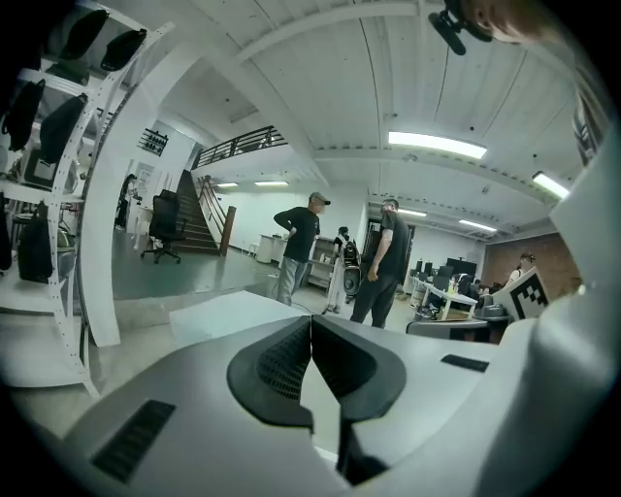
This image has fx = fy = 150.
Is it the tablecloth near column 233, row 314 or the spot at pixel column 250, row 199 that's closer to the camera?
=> The tablecloth near column 233, row 314.
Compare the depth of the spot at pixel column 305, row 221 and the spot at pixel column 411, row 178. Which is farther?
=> The spot at pixel column 411, row 178.
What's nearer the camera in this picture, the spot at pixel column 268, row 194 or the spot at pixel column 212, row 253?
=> The spot at pixel column 212, row 253.
